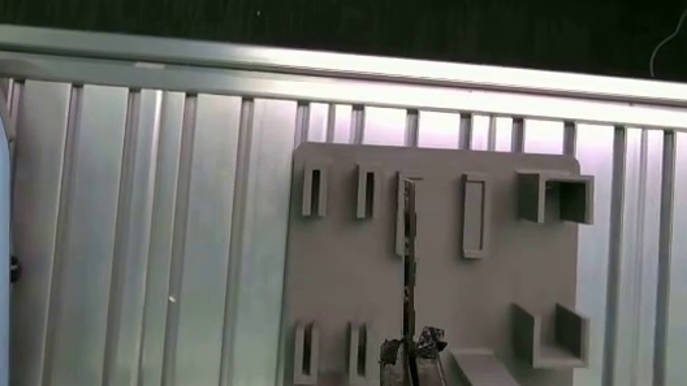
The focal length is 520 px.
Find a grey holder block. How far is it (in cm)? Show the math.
Location: (557, 346)
Edge pixels: (514, 336), (588, 336)
Apparent size = 588 - 514 = 74 px
Physical size ~ 4.8 cm
Distance from the camera = focal length * physical size / apparent size = 520 * 4.8 / 74 = 33.7 cm
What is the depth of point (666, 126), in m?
0.391
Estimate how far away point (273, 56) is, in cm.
36.8
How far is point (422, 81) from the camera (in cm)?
38.0
